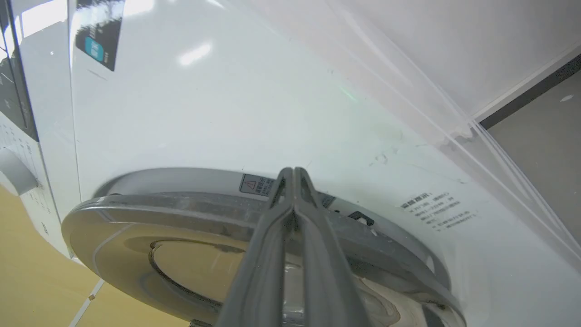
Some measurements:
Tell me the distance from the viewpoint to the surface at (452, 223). 6.3 in
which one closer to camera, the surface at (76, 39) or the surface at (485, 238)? The surface at (76, 39)
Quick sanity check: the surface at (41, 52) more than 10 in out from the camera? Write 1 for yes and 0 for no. 0
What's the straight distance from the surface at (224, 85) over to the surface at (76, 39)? 3.5 in
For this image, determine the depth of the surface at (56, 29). 4.6 in
